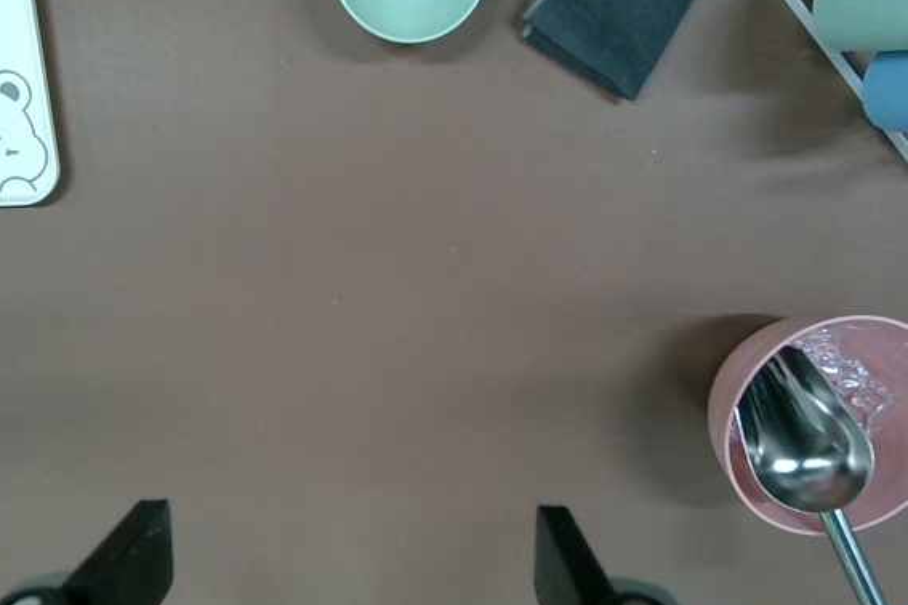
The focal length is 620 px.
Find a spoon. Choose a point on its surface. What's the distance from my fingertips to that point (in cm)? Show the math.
Where the fingertips would meet: at (358, 519), depth ≈ 16.4 cm
Spoon: at (809, 452), depth ≈ 52.7 cm
Ahead = object depth − fingertip depth = 52.7 − 16.4 = 36.3 cm
Right of the fingertips ≈ 36.3 cm
Down from the fingertips ≈ 7.6 cm
Distance = √(ahead² + right² + down²) = √(36.3² + 36.3² + 7.6²) = 51.9 cm
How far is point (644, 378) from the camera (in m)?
0.587
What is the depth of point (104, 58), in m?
0.514
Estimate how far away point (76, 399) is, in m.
0.576
